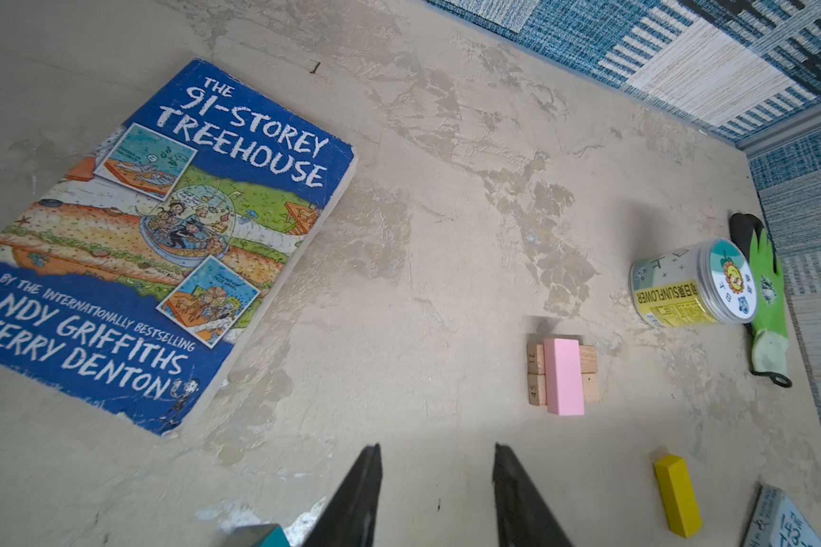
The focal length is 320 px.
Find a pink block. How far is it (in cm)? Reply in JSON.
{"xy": [562, 350], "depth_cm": 28.8}
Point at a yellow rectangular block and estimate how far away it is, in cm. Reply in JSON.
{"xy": [682, 510], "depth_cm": 31.7}
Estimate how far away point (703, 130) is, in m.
0.601
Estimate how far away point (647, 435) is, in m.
0.343
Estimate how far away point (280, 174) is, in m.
0.224
